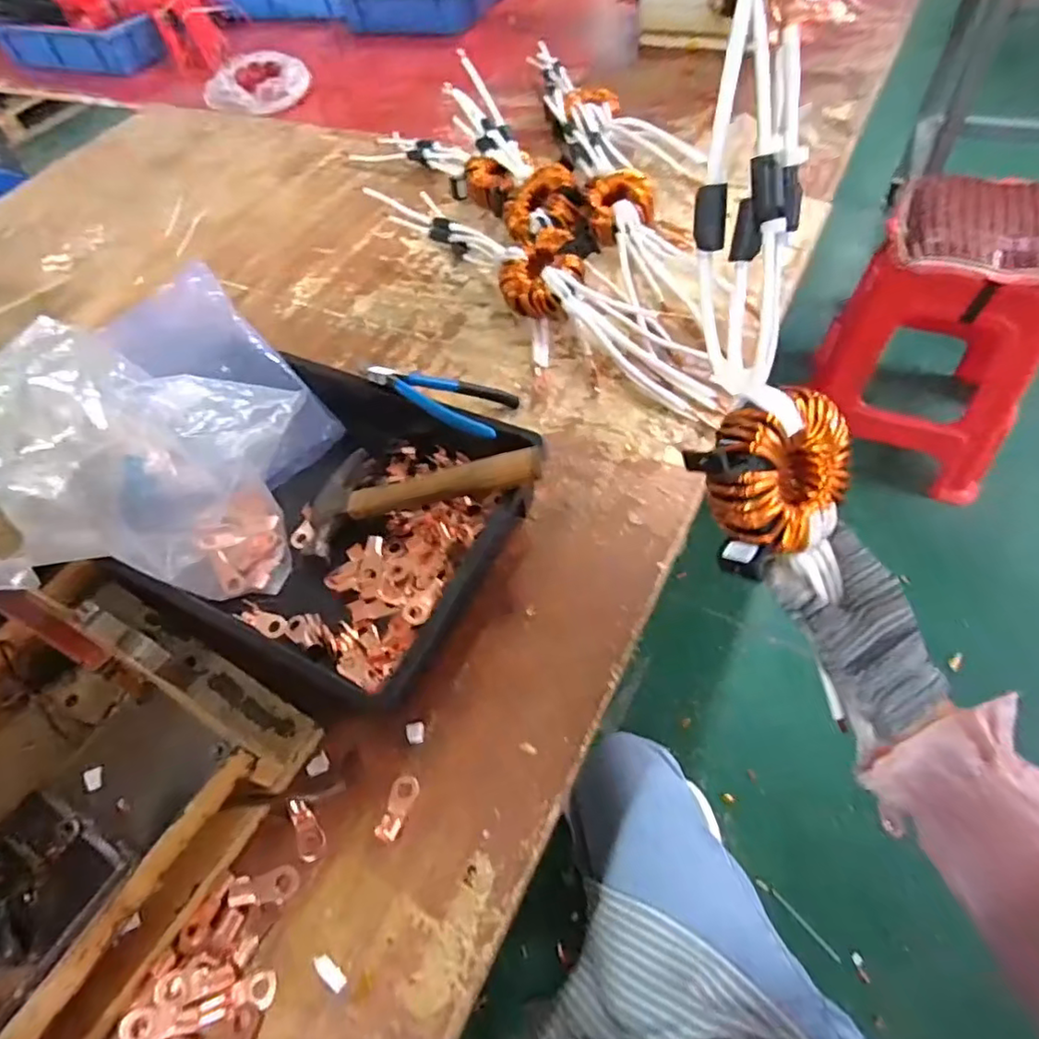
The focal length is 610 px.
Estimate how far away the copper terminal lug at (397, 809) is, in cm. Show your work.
Edges: (412, 775), (381, 841)
Physical size: about 4.9 cm
Apparent size = sqrt((412 - 381)^2 + (841 - 775)^2) = 73 px
Depth = focal length * physical size / apparent size = 610 * 4.9 / 73 = 40.9 cm
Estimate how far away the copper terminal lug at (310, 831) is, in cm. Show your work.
Edges: (300, 799), (315, 861)
Physical size: about 4.3 cm
Apparent size = sqrt((315 - 300)^2 + (861 - 799)^2) = 64 px
Depth = focal length * physical size / apparent size = 610 * 4.3 / 64 = 41.0 cm
